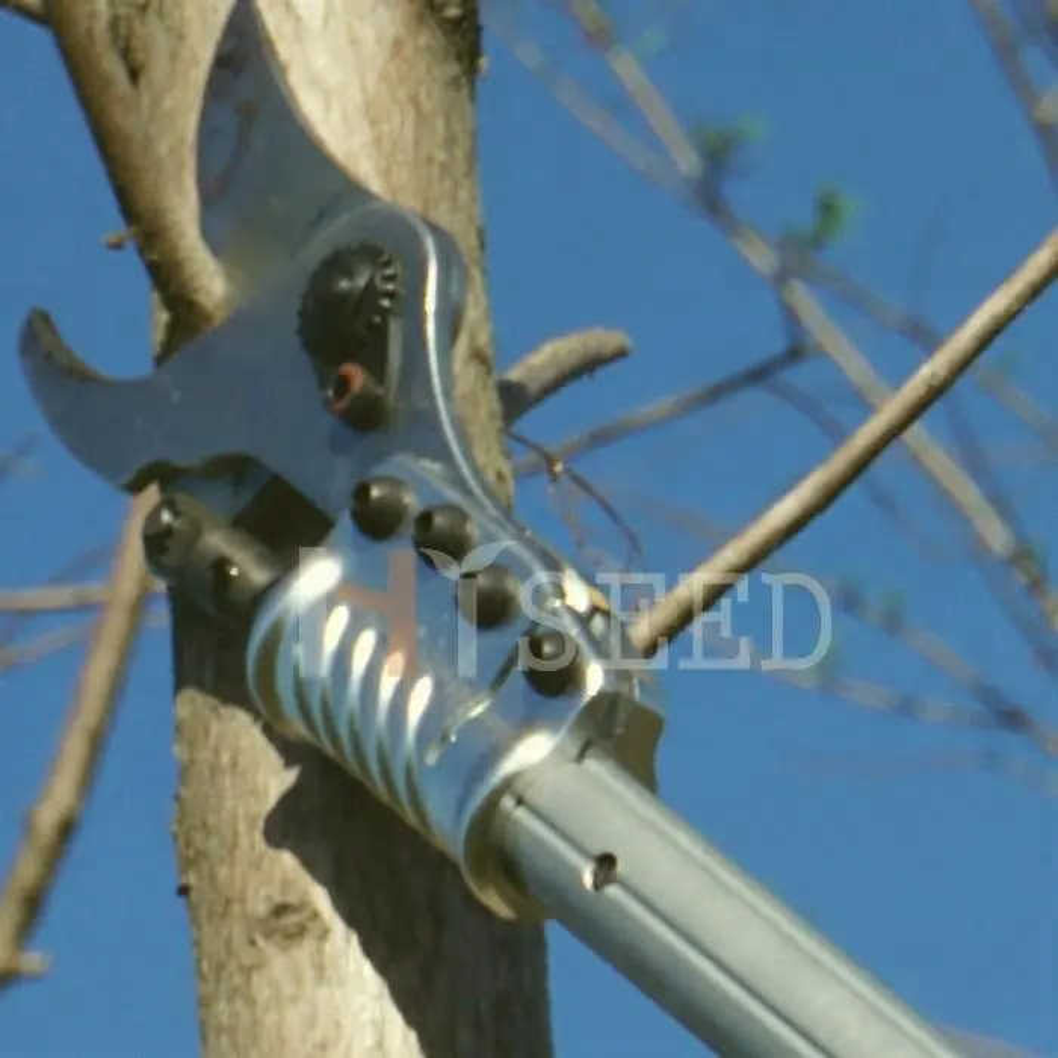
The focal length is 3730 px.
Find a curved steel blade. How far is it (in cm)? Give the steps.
Location: (269, 384)
Edges: (56, 430), (451, 343)
Size in pixels = √((451 − 56)² + (430 − 343)²) = 404 px
Real size ≈ 7.9 cm
Depth = focal length × real size / size in pixels = 3730 × 7.9 / 404 = 72.9 cm
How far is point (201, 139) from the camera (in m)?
0.770
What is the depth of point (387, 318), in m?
0.716
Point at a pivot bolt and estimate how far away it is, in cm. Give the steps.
Location: (348, 304)
Edges: (319, 361), (377, 247)
Size in pixels = √((377 − 319)² + (361 − 247)²) = 128 px
Real size ≈ 2.5 cm
Depth = focal length × real size / size in pixels = 3730 × 2.5 / 128 = 72.9 cm
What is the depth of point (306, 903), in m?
0.720
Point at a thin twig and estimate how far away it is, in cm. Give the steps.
Location: (665, 410)
Edges: (514, 470), (804, 352)
Size in pixels = √((804 − 514)² + (470 − 352)²) = 313 px
Real size ≈ 8.2 cm
Depth = focal length × real size / size in pixels = 3730 × 8.2 / 313 = 97.7 cm
